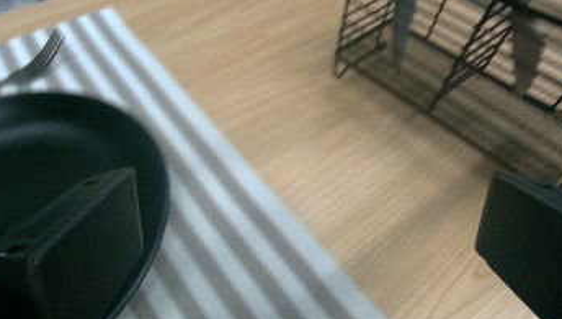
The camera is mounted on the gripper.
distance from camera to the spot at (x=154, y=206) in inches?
9
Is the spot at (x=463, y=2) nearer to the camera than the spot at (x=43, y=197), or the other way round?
spot at (x=43, y=197)
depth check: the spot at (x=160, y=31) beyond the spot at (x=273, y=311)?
Yes.
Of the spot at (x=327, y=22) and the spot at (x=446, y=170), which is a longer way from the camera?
spot at (x=327, y=22)
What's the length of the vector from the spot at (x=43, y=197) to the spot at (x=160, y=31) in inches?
8
